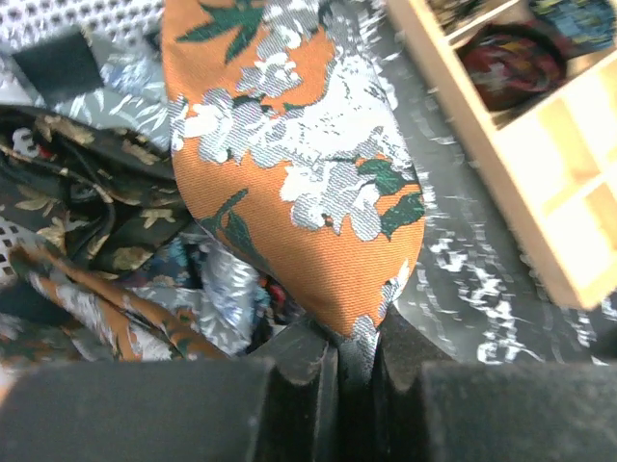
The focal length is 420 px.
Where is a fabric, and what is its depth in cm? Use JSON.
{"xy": [294, 172], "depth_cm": 8.4}
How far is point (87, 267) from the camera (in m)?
0.292
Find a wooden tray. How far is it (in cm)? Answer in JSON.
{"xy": [609, 164], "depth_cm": 49.6}
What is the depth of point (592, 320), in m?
0.527
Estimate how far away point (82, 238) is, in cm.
29.2
